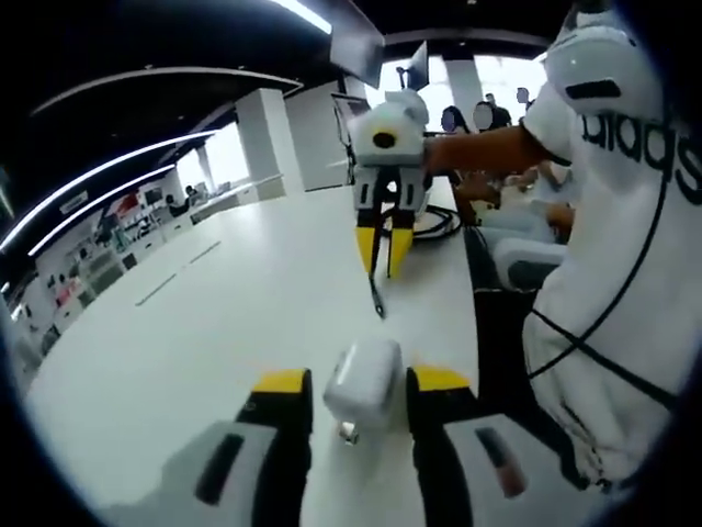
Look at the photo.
distance from camera to the surface at x=245, y=134?

392.1 cm.

What's the z-distance of the surface at x=285, y=305 from the camera?

24.6 cm.

Which would the camera see as farther away: the surface at x=228, y=384 or the surface at x=486, y=143?

The surface at x=486, y=143.

